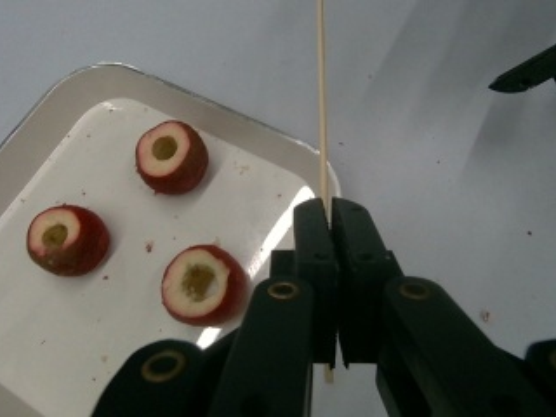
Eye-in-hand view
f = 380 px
From the viewpoint of this photo, point x=282, y=214 is 6.5 inches away.
Point x=35, y=171 appears at a camera distance of 7.3 inches.
Looking through the camera, point x=39, y=336 is about 6.2 inches away.
By my estimate, point x=214, y=84 is 7.7 inches from the camera.
From the lens, point x=282, y=165 is about 6.7 inches away.
By my estimate, point x=423, y=75 is 7.3 inches from the camera.
Point x=13, y=334 is at a depth of 6.3 inches.
